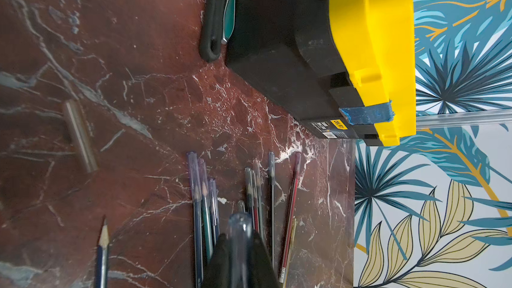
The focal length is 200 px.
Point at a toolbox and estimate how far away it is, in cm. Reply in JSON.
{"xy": [322, 42], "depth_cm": 16.3}
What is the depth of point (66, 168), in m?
0.132
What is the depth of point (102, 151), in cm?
14.8
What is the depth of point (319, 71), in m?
0.198
